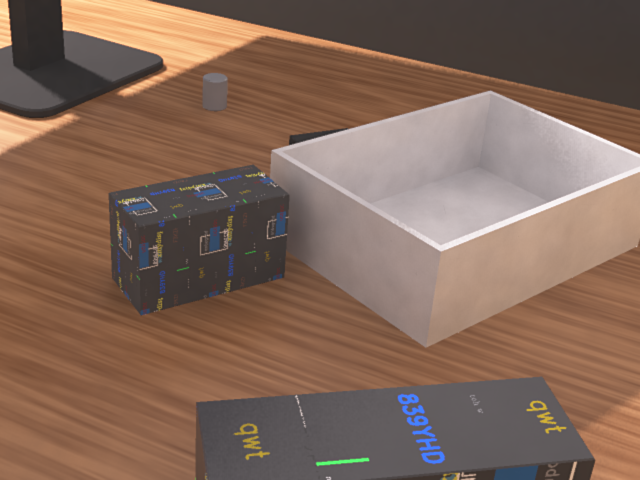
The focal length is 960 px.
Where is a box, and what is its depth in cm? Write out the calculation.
Location: (197, 237)
Edges: (111, 256), (287, 222)
Apparent size = sqrt((287 - 111)^2 + (256 - 222)^2) = 179 px
Actual size: about 13.3 cm
Depth = focal length * actual size / apparent size = 960 * 13.3 / 179 = 71.3 cm
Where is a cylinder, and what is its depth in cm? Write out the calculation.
Location: (215, 91)
Edges: (215, 73), (215, 110)
Apparent size = 110 - 73 = 37 px
Actual size: about 3.9 cm
Depth = focal length * actual size / apparent size = 960 * 3.9 / 37 = 101.2 cm
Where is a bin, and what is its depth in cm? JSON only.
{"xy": [451, 198], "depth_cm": 88.0}
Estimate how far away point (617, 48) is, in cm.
124.7
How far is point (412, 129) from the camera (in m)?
0.854
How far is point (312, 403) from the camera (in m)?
0.506
